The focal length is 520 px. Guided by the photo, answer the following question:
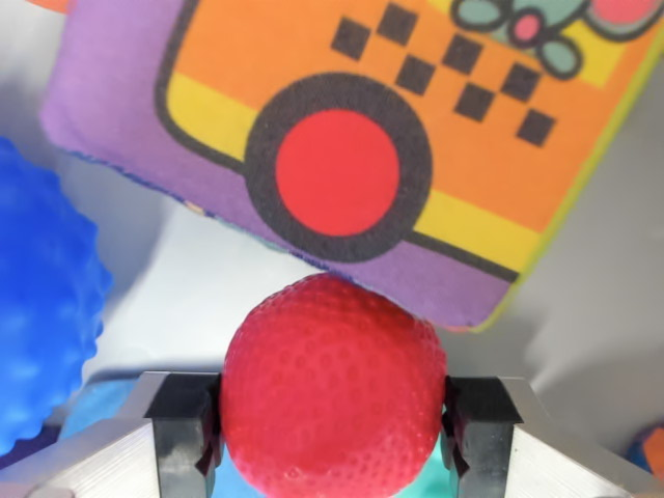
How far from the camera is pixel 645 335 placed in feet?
0.54

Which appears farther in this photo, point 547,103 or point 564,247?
point 564,247

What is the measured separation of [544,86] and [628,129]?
0.10m

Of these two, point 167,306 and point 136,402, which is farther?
point 167,306

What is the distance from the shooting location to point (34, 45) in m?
0.14

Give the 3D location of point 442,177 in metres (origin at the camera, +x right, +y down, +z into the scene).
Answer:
(0.014, -0.010, 0.072)

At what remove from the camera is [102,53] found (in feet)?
0.23

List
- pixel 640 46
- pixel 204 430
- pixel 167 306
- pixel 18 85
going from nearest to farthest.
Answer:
1. pixel 640 46
2. pixel 204 430
3. pixel 18 85
4. pixel 167 306

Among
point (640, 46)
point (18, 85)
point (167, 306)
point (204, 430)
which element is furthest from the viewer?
point (167, 306)

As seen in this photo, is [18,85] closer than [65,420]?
Yes

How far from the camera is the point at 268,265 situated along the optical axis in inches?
6.42

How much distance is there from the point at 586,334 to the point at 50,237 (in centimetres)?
15.1

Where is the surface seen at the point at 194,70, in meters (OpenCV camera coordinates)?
(-0.019, -0.024, 0.069)

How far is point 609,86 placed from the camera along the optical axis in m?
0.07

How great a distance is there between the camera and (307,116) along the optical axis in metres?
0.07

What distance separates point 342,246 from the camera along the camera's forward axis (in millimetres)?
76

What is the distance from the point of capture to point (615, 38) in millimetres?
65

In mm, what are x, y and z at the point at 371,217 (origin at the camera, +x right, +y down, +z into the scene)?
(5, -5, 74)

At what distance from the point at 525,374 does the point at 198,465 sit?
0.367 feet

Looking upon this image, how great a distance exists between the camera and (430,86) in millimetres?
68

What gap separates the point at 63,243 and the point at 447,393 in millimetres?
91
